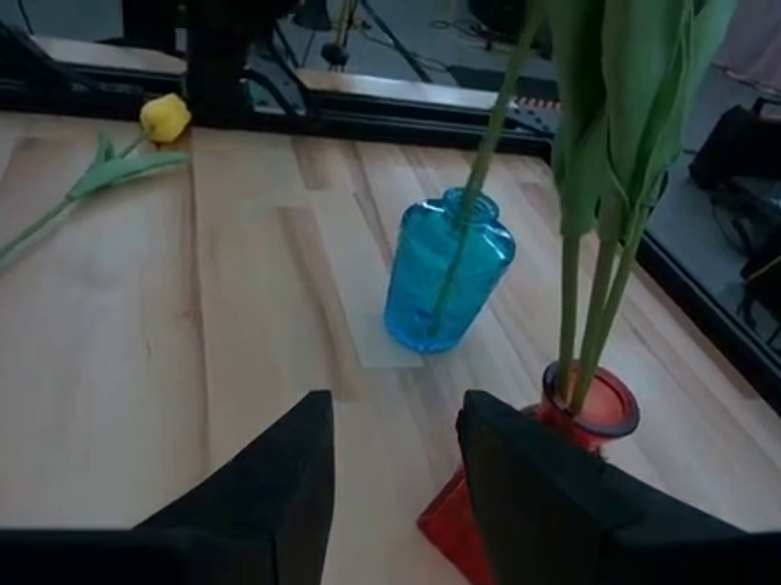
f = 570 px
What gripper opening do I need for the yellow tulip located at column 163, row 116?
Answer:
about 4.0cm
Which has the larger depth value, the yellow tulip located at column 163, row 116 or the red vase located at column 607, row 421?
Answer:
the yellow tulip
